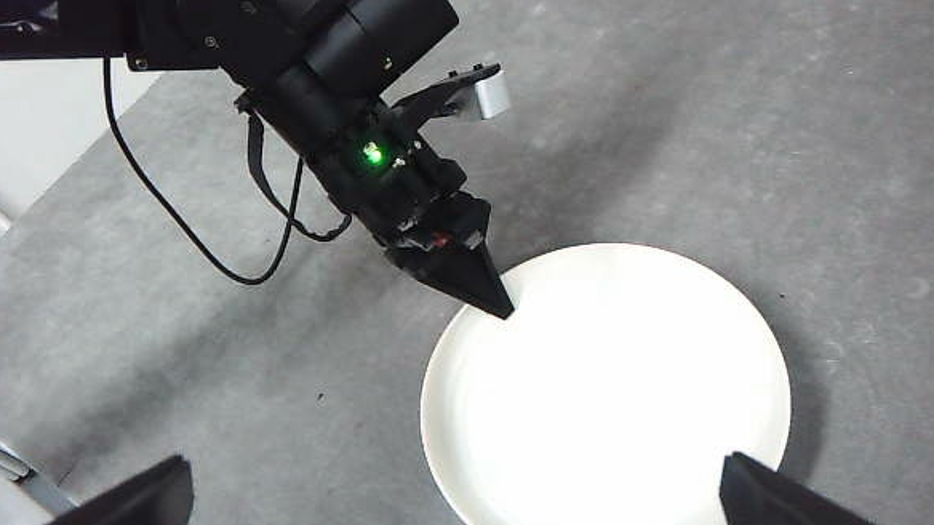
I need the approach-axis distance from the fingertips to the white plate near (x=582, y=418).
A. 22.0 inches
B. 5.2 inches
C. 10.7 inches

C

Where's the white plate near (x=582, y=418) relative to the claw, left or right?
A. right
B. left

A

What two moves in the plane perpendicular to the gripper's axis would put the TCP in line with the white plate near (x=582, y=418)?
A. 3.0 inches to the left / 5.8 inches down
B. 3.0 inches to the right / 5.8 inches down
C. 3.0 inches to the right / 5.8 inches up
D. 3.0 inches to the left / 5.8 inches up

B

